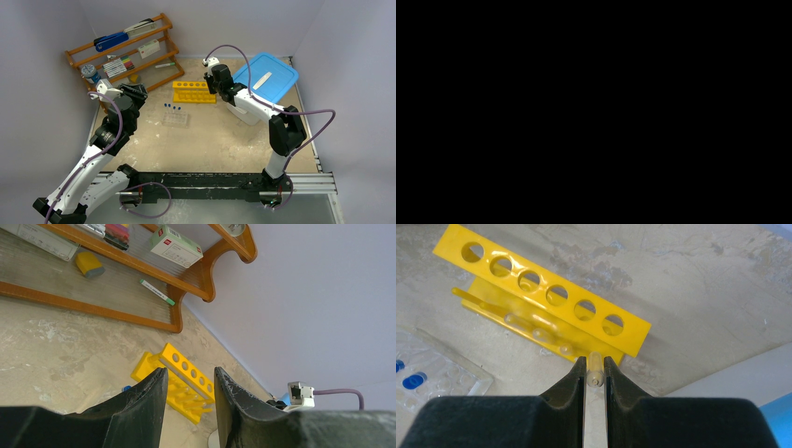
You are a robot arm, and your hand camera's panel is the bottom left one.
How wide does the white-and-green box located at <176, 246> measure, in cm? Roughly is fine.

About 6cm.

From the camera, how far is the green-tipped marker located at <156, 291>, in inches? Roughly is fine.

About 23in.

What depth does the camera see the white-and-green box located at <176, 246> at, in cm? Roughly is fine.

About 42cm.

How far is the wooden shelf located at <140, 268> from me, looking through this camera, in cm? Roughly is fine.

About 38cm.

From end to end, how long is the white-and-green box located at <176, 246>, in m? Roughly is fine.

About 0.11m.

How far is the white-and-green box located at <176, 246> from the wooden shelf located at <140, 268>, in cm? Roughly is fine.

About 9cm.

